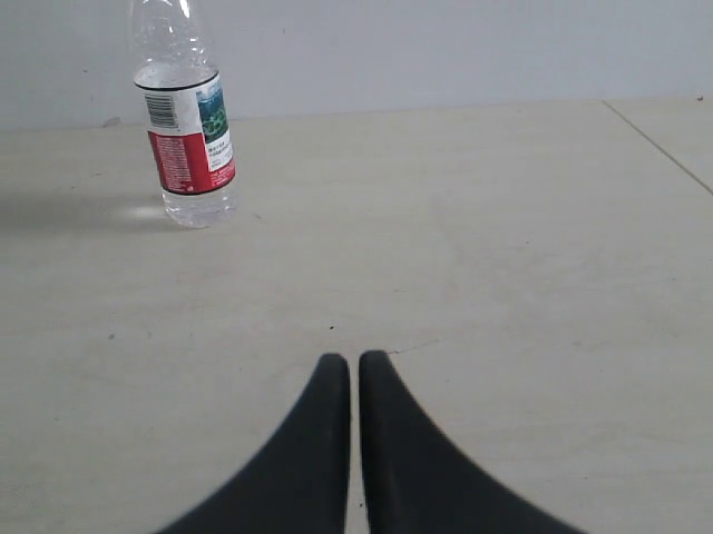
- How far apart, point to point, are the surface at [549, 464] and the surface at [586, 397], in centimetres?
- I'd say 5.3 cm.
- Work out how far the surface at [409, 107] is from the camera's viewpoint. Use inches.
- 25.9 in from the camera.
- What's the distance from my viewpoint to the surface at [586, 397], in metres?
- Roughly 0.318 m from the viewpoint.
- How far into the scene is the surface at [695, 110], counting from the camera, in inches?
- The depth is 25.3 in.
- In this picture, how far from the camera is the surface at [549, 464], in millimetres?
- About 284 mm.
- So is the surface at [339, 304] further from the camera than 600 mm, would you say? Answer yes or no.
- no
